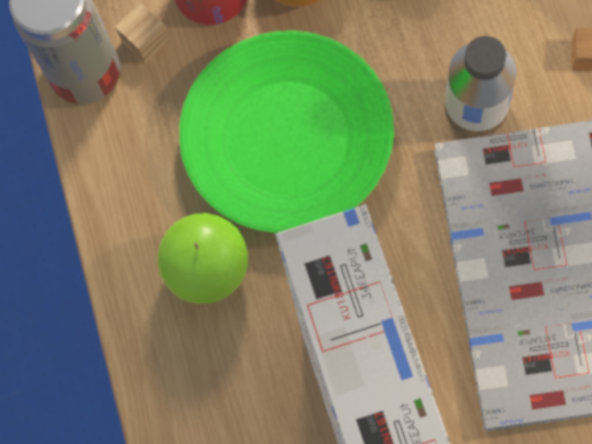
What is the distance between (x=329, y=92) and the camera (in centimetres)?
110.6

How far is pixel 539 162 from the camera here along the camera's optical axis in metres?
1.066

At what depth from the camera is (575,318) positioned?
3.377ft

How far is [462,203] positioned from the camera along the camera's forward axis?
1.060 meters

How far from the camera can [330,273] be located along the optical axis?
774 mm

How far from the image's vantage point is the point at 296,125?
1.101 metres

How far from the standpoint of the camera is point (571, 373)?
1.018m

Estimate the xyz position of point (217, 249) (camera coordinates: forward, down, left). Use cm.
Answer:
(101.5, 2.1, 5.8)

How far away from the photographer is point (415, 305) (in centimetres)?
105.6

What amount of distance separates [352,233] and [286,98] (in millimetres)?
347

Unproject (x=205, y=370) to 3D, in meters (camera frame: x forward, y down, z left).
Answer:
(1.052, 0.114, 0.069)

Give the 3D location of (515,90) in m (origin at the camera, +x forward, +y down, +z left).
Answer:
(1.102, -0.106, -0.177)

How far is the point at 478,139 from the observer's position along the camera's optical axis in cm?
107.5
